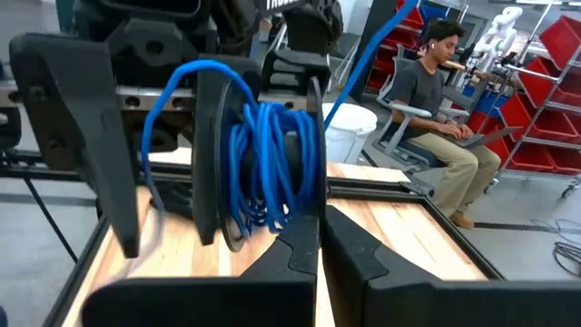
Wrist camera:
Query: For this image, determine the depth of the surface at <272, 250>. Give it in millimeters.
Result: 69 millimeters
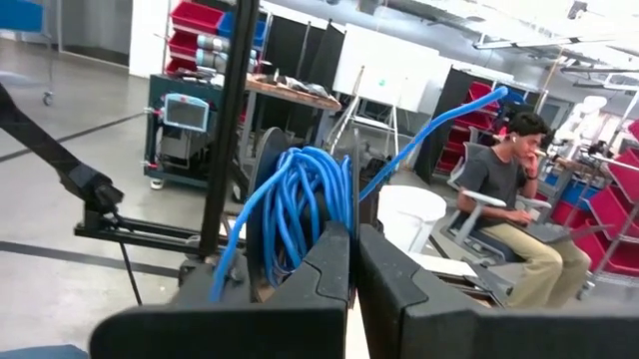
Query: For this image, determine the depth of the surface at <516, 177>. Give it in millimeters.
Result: 2086 millimeters
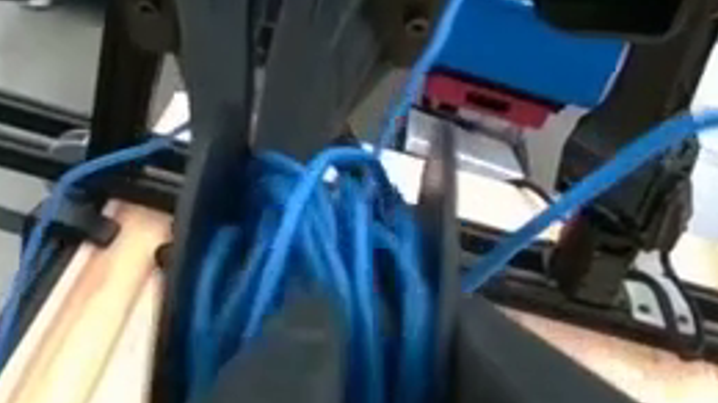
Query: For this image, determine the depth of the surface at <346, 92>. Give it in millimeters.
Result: 157 millimeters
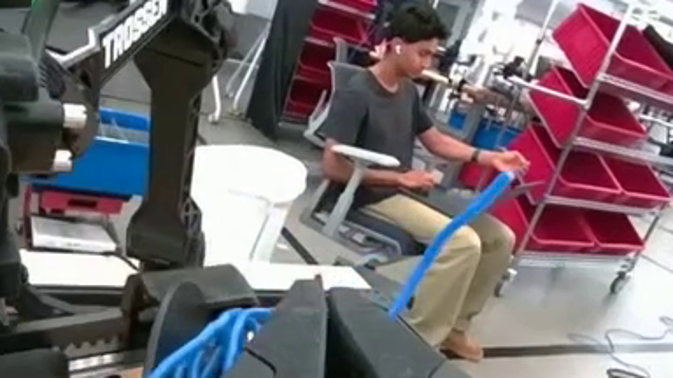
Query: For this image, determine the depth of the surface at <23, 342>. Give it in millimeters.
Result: 125 millimeters
